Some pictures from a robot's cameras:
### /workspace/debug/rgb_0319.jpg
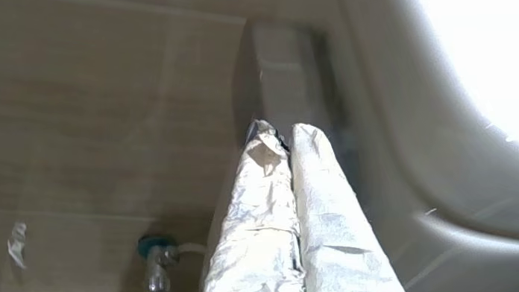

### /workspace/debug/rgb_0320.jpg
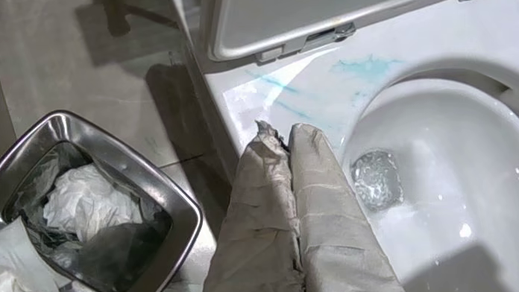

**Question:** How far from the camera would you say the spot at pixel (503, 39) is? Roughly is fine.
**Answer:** 50 cm

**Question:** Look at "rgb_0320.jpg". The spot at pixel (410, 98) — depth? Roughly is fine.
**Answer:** 56 cm

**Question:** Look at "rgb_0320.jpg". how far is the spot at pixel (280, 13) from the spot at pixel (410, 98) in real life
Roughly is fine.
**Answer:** 25 cm

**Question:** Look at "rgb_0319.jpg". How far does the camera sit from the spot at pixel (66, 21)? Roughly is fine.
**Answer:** 37 cm

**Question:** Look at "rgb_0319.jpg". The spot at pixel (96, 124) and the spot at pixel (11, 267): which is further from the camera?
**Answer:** the spot at pixel (11, 267)

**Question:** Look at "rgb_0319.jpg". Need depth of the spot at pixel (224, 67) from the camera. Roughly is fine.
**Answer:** 42 cm

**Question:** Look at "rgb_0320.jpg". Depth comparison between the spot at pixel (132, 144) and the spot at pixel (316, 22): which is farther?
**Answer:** the spot at pixel (132, 144)

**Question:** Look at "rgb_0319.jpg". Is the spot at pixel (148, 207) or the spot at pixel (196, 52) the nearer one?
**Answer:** the spot at pixel (196, 52)

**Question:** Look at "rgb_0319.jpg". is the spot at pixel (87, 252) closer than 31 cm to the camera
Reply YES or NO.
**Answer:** NO

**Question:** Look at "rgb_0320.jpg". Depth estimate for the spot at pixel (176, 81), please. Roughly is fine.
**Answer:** 88 cm

